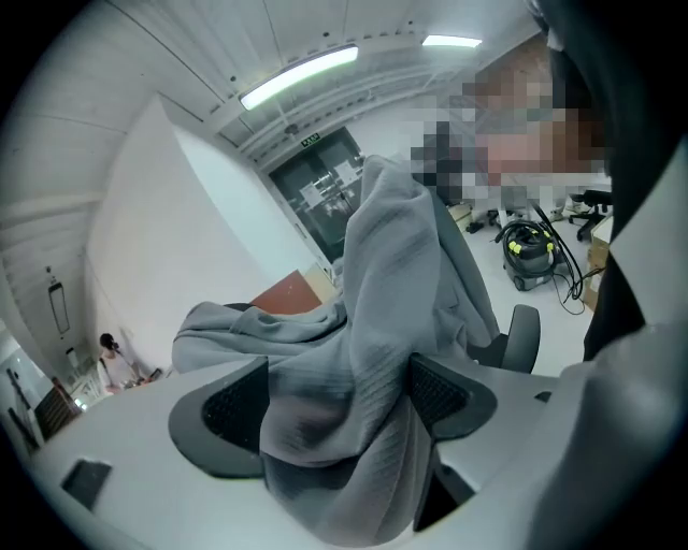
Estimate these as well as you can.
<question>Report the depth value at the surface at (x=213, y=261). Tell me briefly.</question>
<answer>85.6 centimeters, roughly.</answer>
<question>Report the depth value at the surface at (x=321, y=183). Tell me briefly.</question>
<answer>309.5 centimeters, roughly.</answer>
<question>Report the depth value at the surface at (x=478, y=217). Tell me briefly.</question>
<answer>205.8 centimeters, roughly.</answer>
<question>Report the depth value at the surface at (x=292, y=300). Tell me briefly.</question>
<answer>95.5 centimeters, roughly.</answer>
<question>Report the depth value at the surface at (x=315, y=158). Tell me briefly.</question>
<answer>290.5 centimeters, roughly.</answer>
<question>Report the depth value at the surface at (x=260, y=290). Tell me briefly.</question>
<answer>94.8 centimeters, roughly.</answer>
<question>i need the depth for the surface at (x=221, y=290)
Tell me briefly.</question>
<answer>Estimated at 92.3 centimeters.</answer>
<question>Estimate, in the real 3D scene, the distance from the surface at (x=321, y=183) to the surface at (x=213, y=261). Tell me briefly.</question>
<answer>Somewhere around 293.7 centimeters.</answer>
